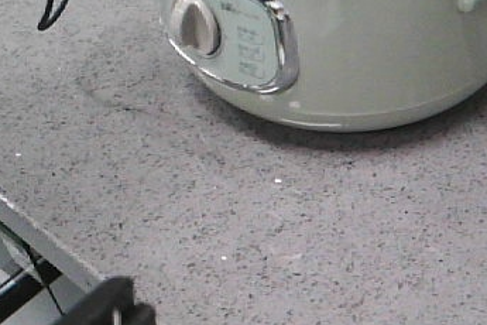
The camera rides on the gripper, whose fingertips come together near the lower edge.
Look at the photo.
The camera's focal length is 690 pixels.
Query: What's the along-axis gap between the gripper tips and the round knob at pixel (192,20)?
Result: approximately 29.2 cm
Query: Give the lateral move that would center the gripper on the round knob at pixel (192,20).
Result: left: 8.0 cm
